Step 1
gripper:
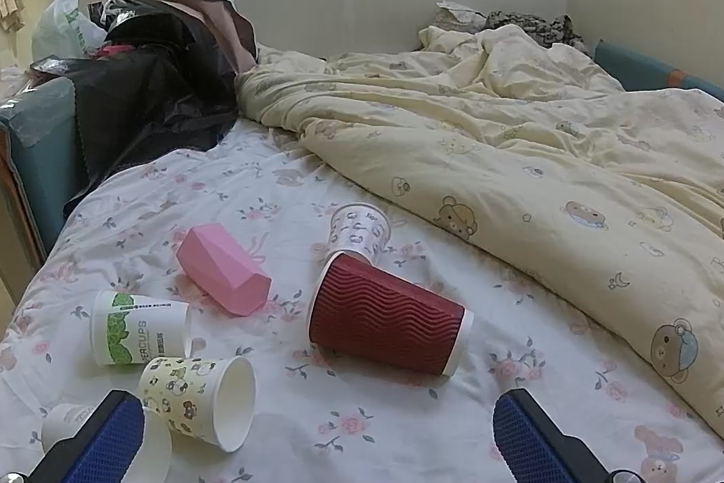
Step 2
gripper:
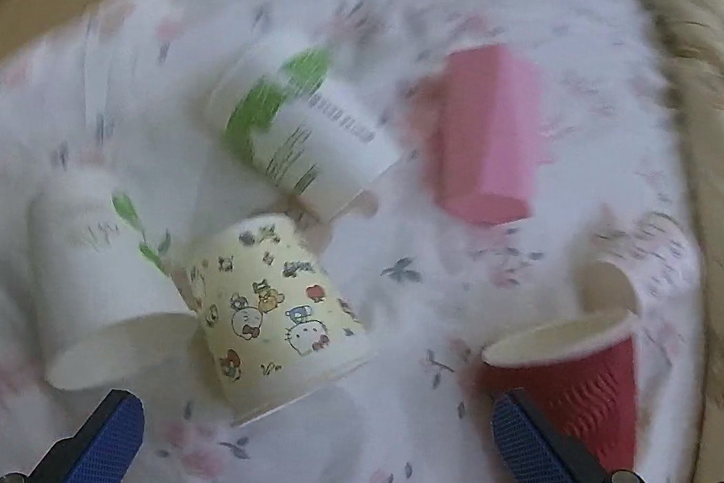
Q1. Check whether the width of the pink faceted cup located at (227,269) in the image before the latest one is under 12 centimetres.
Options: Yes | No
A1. Yes

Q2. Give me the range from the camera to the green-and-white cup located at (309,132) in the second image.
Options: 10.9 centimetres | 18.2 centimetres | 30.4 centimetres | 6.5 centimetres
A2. 18.2 centimetres

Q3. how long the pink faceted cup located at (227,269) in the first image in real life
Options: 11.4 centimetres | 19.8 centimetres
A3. 11.4 centimetres

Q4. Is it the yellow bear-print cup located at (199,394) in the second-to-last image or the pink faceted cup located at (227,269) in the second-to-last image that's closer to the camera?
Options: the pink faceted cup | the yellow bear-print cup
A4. the yellow bear-print cup

